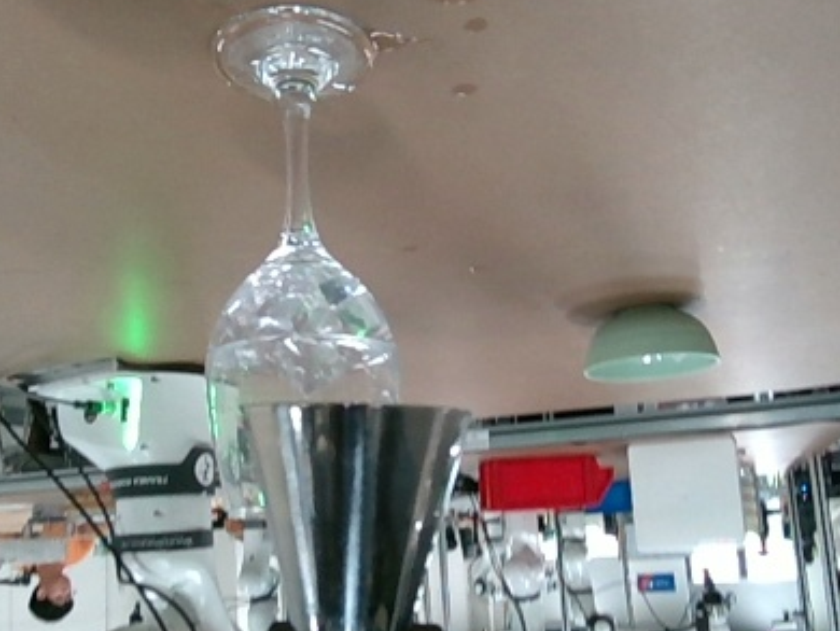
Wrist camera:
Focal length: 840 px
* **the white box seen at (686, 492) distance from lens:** 2169 millimetres.
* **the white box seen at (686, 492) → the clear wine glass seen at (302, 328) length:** 2028 millimetres.
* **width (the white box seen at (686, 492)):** 269 millimetres.
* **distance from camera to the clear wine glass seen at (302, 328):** 316 millimetres.
